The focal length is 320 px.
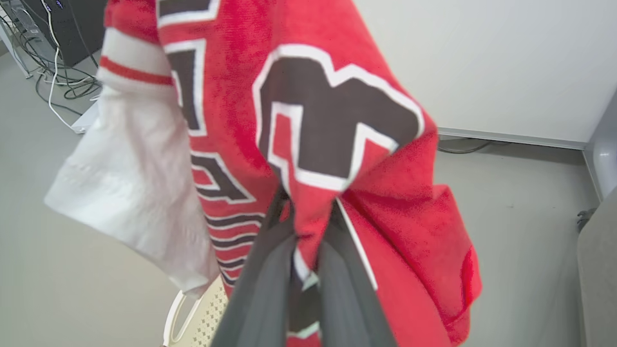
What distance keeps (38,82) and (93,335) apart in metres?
1.53

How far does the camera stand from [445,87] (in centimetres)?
63.6

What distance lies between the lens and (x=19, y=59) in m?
1.57

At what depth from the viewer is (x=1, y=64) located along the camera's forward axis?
1.87m

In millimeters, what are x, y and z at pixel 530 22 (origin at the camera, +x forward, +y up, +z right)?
(499, 248, 364)

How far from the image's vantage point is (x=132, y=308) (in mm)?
619

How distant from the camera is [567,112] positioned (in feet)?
1.91

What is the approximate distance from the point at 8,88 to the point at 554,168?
2.32 m

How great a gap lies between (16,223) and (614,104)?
56.07 inches

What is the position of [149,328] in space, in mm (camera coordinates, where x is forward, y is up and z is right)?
(586, -289, -297)

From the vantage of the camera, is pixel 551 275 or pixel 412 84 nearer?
pixel 551 275

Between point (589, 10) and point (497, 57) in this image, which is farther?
point (497, 57)

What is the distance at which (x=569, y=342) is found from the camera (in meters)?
0.46

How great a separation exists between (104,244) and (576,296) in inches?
37.34

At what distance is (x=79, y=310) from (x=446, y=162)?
33.88 inches

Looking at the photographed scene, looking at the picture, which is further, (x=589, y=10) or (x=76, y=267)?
(x=76, y=267)

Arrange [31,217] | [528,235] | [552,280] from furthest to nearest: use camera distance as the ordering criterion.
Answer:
[31,217] > [528,235] > [552,280]

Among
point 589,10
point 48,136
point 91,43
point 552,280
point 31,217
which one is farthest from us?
point 91,43

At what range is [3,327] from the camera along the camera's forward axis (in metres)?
0.64

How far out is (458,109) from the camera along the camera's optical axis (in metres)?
0.66

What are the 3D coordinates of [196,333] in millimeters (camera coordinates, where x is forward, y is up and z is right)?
(450, -229, -161)

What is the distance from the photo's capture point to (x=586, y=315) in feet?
1.20

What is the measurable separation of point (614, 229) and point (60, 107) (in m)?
1.72
